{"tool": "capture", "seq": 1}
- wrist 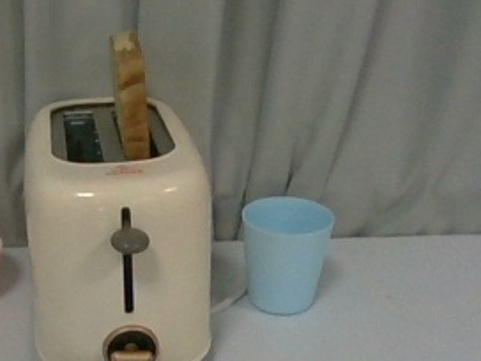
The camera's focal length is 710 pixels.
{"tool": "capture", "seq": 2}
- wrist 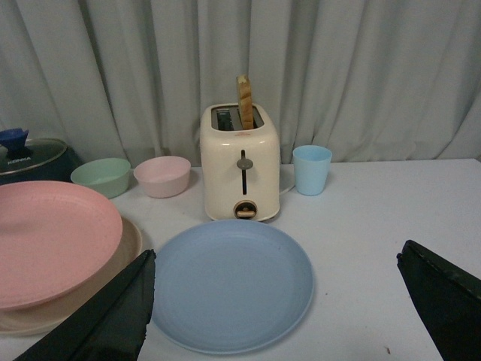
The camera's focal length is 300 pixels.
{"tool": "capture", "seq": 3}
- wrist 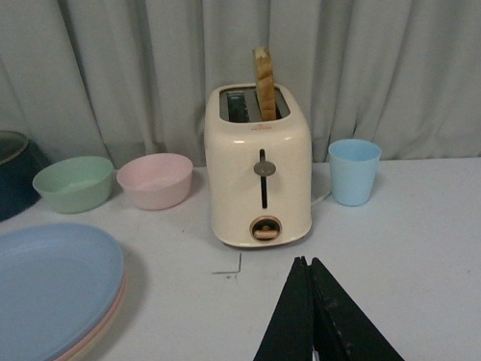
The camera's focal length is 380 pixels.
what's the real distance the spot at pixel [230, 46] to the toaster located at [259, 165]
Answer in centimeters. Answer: 22.4
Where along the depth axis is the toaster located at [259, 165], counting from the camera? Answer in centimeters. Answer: 41.1
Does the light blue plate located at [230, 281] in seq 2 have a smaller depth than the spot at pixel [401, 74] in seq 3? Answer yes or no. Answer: yes
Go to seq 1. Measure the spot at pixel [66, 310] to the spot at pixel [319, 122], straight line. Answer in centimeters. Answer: 31.2
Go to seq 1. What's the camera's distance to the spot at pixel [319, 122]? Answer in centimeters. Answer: 67.8
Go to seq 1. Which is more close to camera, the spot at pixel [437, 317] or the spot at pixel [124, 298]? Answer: spot at pixel [124, 298]
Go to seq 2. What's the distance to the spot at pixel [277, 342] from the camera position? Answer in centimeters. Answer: 34.9
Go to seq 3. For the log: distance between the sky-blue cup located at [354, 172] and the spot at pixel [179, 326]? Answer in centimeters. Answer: 30.0
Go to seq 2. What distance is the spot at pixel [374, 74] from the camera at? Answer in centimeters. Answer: 61.2
